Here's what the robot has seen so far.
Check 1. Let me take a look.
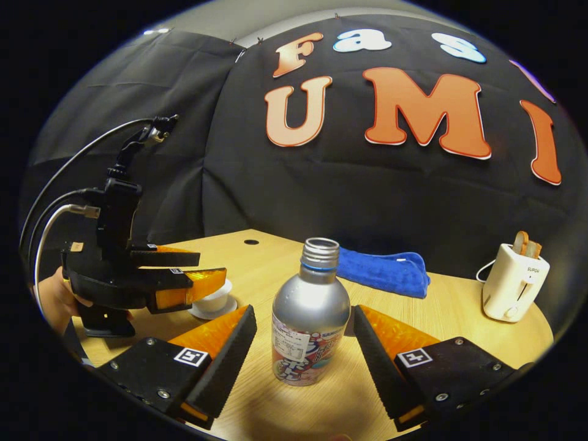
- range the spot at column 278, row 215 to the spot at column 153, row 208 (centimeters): 60.1
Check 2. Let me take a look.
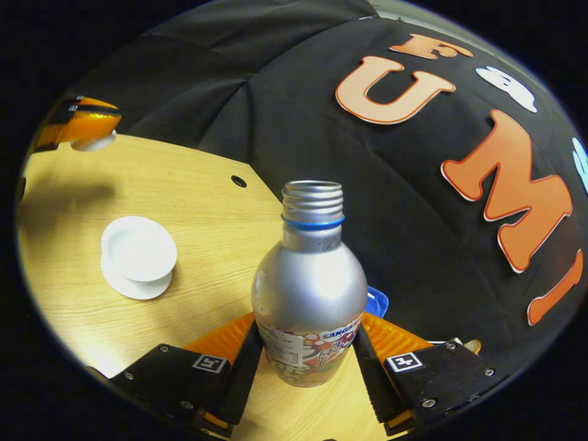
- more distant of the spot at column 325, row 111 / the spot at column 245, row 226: spot at column 325, row 111
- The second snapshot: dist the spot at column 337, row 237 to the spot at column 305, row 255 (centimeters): 1.6
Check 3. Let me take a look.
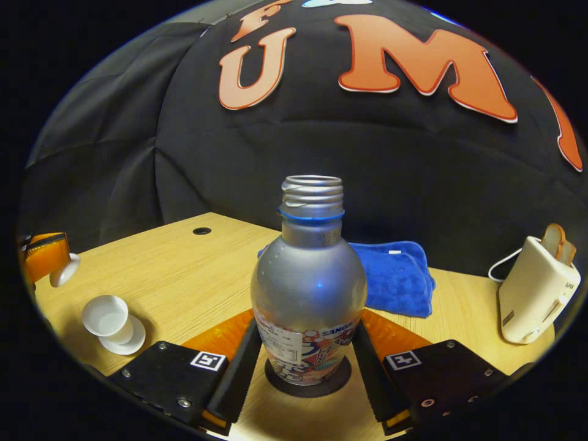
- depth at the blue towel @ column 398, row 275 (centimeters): 30.9
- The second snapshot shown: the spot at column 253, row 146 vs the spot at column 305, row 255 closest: spot at column 305, row 255
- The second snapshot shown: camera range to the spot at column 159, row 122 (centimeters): 51.9
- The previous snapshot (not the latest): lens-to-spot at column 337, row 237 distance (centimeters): 8.1
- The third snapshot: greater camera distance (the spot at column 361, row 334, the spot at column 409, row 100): spot at column 409, row 100
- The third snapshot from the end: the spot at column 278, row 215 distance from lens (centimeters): 74.5
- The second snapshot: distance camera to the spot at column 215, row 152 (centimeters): 72.3
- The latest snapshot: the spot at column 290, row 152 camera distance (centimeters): 41.7
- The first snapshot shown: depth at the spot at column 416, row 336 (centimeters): 8.0
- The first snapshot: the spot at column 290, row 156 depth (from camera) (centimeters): 66.1
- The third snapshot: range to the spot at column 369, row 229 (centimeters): 40.3
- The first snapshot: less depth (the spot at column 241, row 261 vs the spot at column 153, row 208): spot at column 241, row 261
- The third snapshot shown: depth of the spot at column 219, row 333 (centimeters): 9.6
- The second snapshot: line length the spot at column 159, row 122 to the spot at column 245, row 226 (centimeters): 60.3
